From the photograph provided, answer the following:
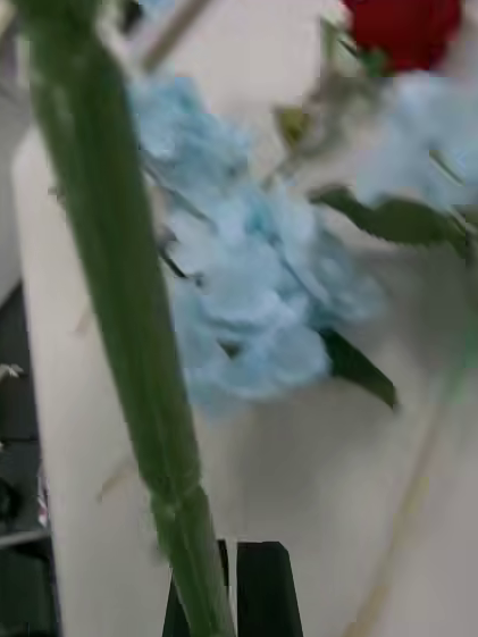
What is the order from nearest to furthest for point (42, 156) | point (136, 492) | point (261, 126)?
1. point (136, 492)
2. point (261, 126)
3. point (42, 156)

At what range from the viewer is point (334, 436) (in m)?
0.259

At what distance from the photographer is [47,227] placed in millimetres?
701

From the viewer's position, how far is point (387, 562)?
0.216m

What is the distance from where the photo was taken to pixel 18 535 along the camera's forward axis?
635 mm

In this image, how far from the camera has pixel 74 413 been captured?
1.459ft

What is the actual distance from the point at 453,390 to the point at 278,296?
101mm

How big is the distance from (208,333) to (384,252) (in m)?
0.134

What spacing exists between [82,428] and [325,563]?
277mm

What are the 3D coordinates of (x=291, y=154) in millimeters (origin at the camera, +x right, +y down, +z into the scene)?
(44, -137, 380)

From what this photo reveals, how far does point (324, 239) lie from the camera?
0.854 feet

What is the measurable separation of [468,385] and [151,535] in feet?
0.778

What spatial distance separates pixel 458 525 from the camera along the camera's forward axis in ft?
0.669

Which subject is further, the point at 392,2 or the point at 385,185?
the point at 392,2

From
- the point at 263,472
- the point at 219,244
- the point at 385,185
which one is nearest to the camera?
the point at 385,185

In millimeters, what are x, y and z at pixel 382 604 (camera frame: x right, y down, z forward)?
(69, 137, 210)

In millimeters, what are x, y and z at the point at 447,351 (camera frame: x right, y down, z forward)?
(110, 18, 238)

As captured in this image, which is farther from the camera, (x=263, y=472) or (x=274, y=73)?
(x=274, y=73)

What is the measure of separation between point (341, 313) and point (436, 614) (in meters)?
0.150

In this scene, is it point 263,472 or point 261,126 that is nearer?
point 263,472

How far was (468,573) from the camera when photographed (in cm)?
19.4

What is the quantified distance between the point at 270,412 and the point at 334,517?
0.077m

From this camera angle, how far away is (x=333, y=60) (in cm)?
36.7
